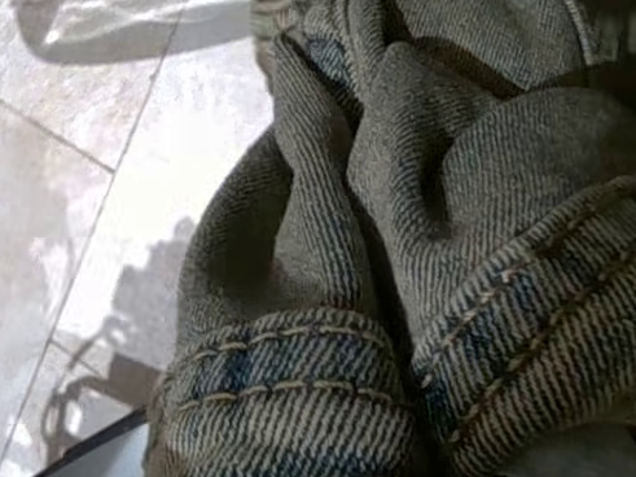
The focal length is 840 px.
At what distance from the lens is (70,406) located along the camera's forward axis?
90.4 centimetres

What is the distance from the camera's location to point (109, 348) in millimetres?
880

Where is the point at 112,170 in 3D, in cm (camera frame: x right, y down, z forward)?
(-21.3, -7.1, 86.7)

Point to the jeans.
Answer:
(539,236)

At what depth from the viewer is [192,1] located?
82.0cm

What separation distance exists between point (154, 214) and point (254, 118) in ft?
0.491

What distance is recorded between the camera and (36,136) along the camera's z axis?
90.2 cm

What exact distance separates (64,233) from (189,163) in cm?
17.2

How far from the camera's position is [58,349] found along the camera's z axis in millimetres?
906

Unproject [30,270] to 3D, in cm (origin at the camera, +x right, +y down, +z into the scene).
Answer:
(-31.5, 3.4, 91.6)

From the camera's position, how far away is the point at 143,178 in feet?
2.799

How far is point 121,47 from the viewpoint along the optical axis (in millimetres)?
855

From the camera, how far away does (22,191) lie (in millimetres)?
913
